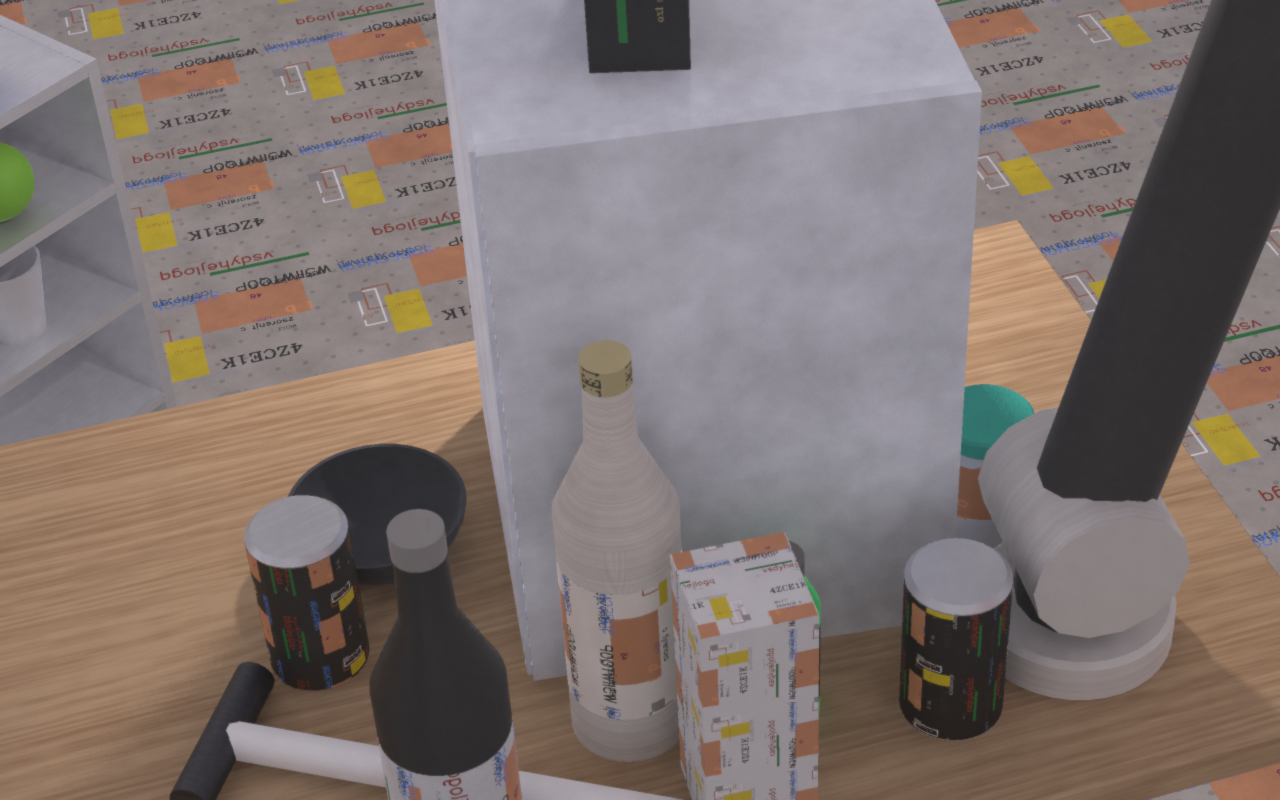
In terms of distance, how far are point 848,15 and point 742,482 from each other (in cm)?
29.6

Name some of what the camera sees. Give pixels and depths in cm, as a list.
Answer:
- can (307, 592): 146.5 cm

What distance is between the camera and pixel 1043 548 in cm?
142.1

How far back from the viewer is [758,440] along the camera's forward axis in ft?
4.67

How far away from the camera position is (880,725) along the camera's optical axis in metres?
1.49

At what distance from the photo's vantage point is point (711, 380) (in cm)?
138.6

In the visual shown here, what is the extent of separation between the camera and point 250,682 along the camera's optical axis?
150.3cm

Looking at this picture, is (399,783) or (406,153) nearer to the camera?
(399,783)

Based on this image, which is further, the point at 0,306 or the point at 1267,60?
the point at 0,306

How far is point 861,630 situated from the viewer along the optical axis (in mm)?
1547

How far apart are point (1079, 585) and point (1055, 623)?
0.03 m

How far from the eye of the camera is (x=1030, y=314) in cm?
179.5

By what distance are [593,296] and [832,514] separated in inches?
9.63

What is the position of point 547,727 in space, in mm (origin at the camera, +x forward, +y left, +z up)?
(1496, 60, -211)

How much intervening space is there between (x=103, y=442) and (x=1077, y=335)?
29.09 inches

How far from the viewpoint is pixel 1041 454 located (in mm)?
1452

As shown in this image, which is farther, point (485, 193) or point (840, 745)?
point (840, 745)

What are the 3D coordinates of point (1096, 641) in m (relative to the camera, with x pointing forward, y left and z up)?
(1.484, -0.292, -0.154)
